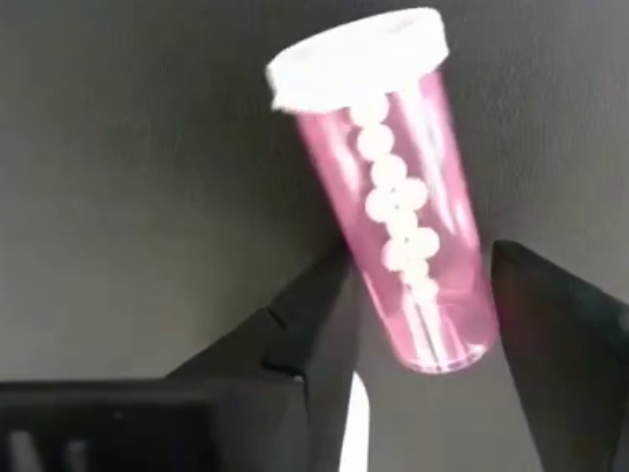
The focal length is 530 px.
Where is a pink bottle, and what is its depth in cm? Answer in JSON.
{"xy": [356, 78], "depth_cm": 7.9}
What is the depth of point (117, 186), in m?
0.099
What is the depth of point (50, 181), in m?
0.097
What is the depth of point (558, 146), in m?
0.105
